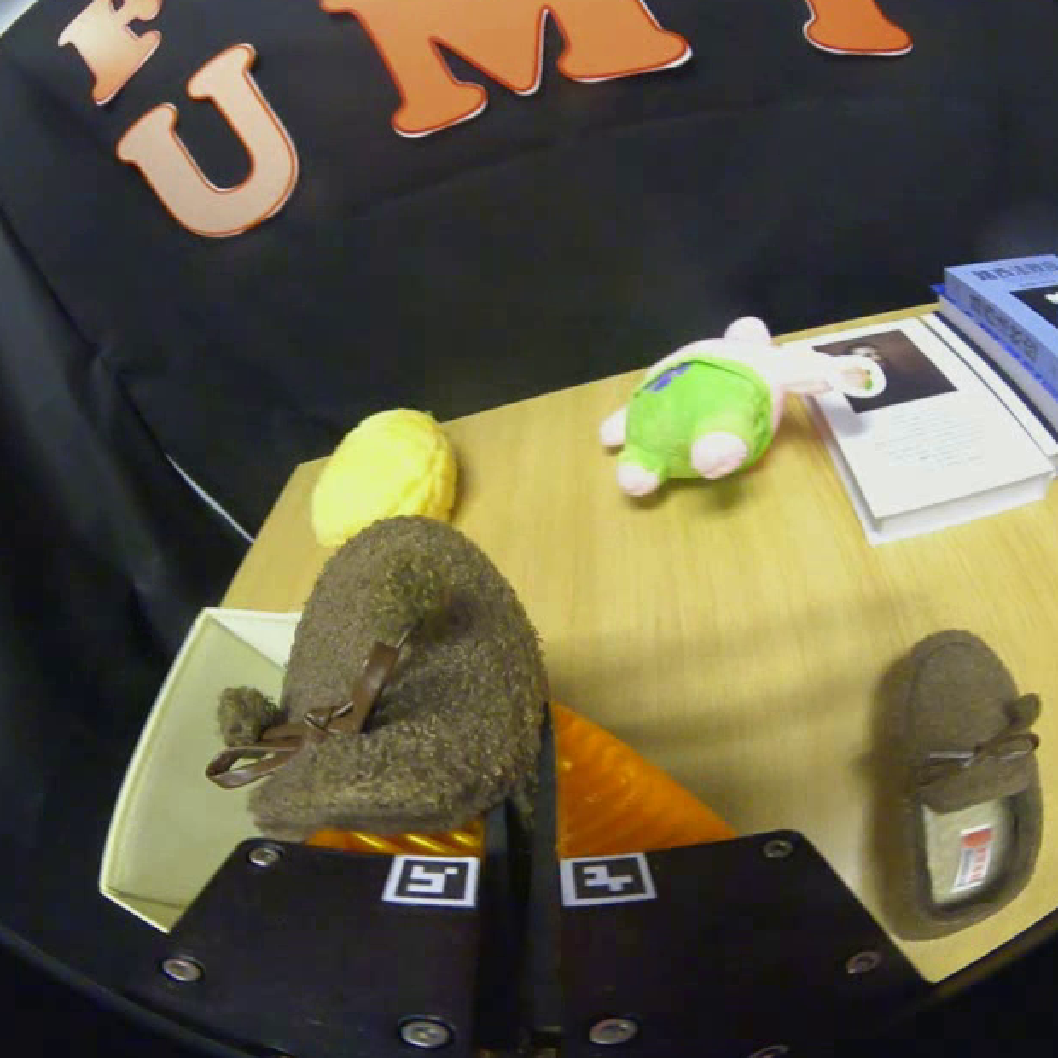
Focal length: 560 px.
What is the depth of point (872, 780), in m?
0.22
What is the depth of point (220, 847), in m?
0.21
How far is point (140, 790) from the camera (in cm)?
19.9
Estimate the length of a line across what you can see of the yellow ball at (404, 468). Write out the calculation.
True size: about 14.9 cm
Endpoints: (311, 493), (455, 455)
Size in pixels = sqrt((455 - 311)^2 + (493 - 455)^2) = 149 px
